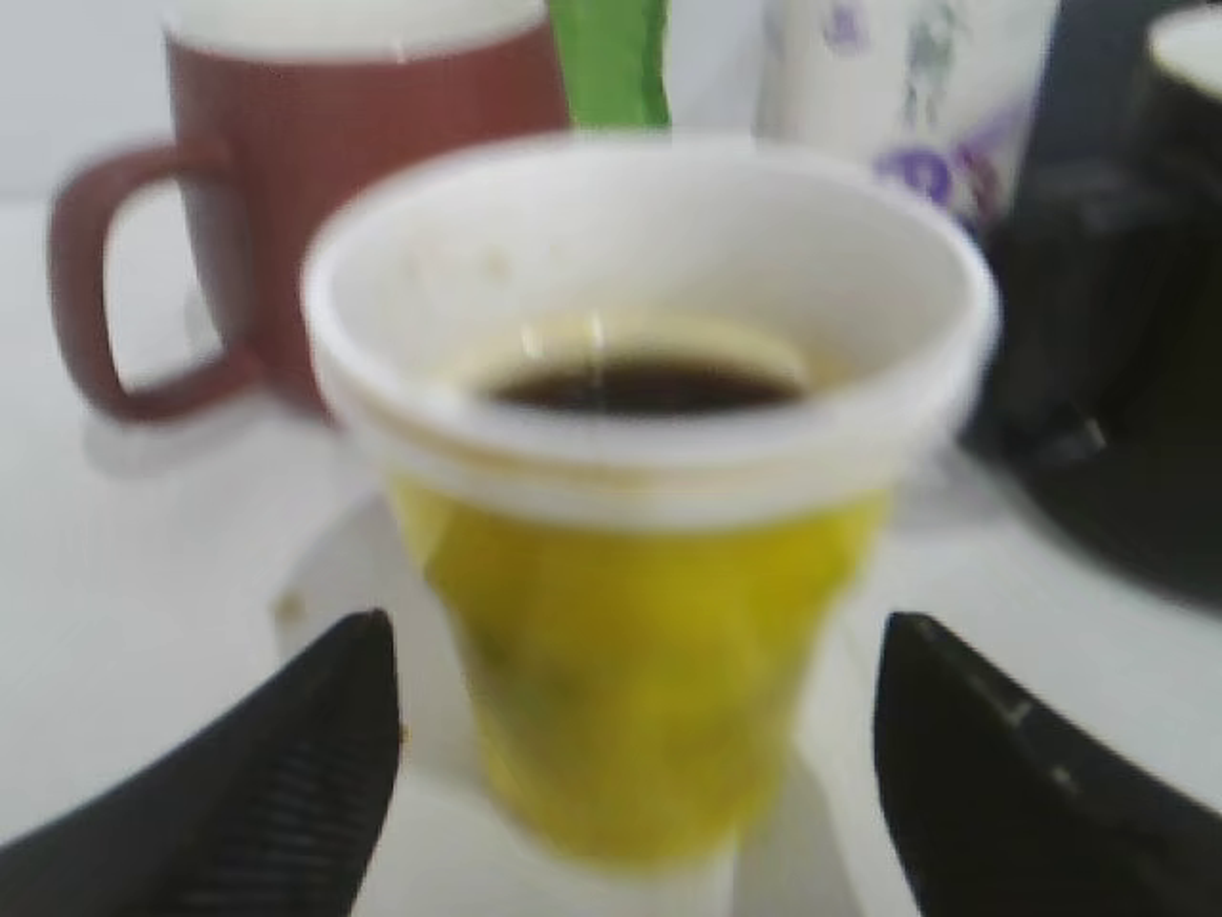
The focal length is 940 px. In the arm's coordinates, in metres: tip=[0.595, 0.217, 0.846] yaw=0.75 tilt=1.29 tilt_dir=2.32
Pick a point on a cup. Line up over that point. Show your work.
Cup: pixel (650, 497)
Where the gripper would land: (624, 819)
Gap right in the picture ≈ -0.001 m
Gap up in the picture ≈ -0.018 m (as if seen from straight overhead; perspective puts the point's pixel above the landing spot)
Picture right, in the arm's axes = (cos(yaw), sin(yaw)) = (cos(0.75), sin(0.75)) = (0.732, 0.682)
Picture up, in the arm's axes = (-sin(yaw), cos(yaw)) = (-0.682, 0.732)
Move = gap right * picture right + gap up * picture up = -0.001 * (0.732, 0.682) + (-0.018) * (-0.682, 0.732) = (0.012, -0.014) m
Target = tip + move = (0.595, 0.217) + (0.012, -0.014) = (0.607, 0.203) m
Distance to move = sqrt(0.012^2 + (-0.014)^2) = 0.018 m
Already lined up (within 0.02 m)? 0.018 < 0.02, so yes
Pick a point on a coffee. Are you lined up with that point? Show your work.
Coffee: pixel (646, 388)
Where the gripper would land: (624, 819)
Gap right in the picture ≈ 0.001 m
Gap up in the picture ≈ 0.032 m
Picture right, in the arm's axes = (cos(yaw), sin(yaw)) = (cos(0.75), sin(0.75)) = (0.732, 0.682)
Picture up, in the arm's axes = (-sin(yaw), cos(yaw)) = (-0.682, 0.732)
Move = gap right * picture right + gap up * picture up = 0.001 * (0.732, 0.682) + 0.032 * (-0.682, 0.732) = (-0.021, 0.024) m
Target = tip + move = (0.595, 0.217) + (-0.021, 0.024) = (0.574, 0.241) m
Distance to move = sqrt((-0.021)^2 + 0.024^2) = 0.032 m
Lined up (within 0.02 m)? 0.032 >= 0.02, so no
